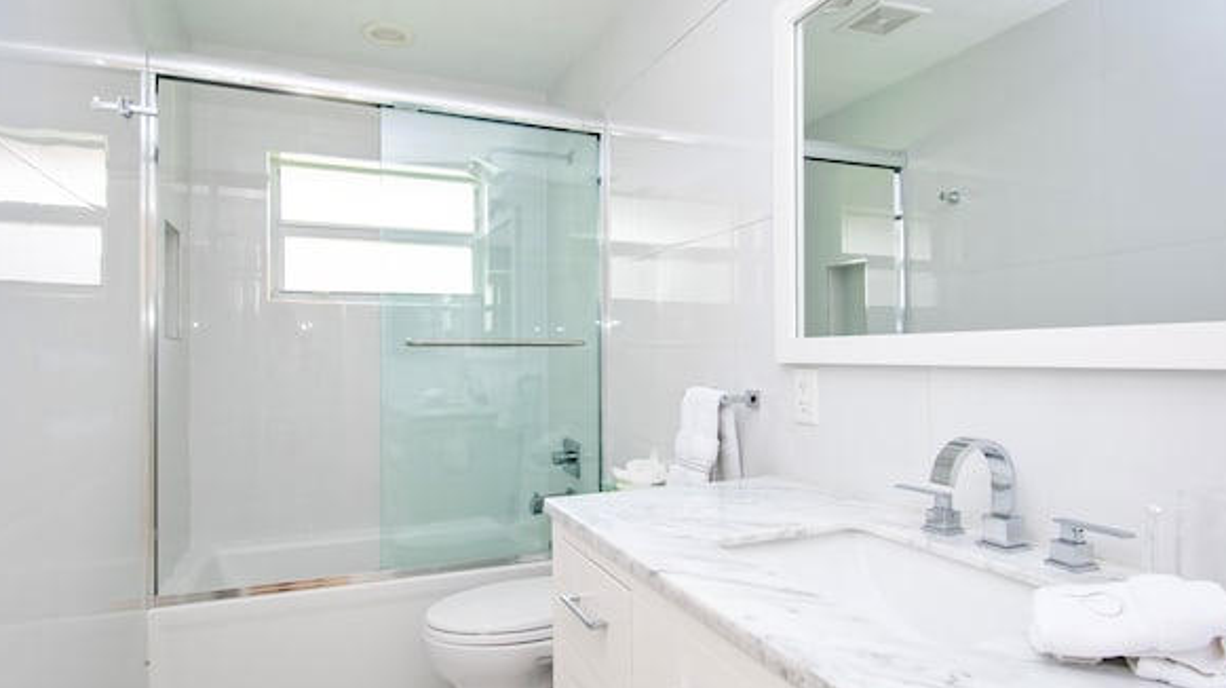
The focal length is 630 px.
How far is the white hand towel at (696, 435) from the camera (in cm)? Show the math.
Opposite edges: (707, 386), (689, 484)
Physical size: about 24.5 cm
Size in the image = sqrt((707 - 689)^2 + (484 - 386)^2) = 100 px
Depth = focal length * physical size / size in the image = 630 * 24.5 / 100 = 154.3 cm
